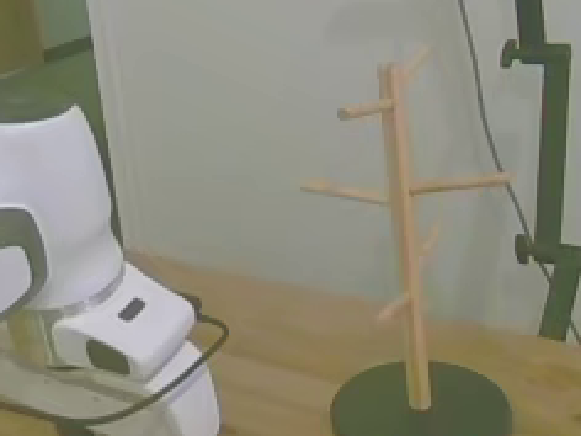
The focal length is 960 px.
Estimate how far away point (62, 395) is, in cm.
68.7
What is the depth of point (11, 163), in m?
0.569
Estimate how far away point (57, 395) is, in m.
0.691
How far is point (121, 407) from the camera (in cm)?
65.4
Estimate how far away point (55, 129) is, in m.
0.580
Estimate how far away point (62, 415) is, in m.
0.712
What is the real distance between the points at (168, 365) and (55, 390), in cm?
11.2
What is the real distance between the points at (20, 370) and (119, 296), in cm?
12.2
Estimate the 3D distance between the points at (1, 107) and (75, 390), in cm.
22.2
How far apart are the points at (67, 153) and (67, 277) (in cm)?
8.3
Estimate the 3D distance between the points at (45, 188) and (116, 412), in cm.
18.2
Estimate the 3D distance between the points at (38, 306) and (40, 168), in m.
0.098
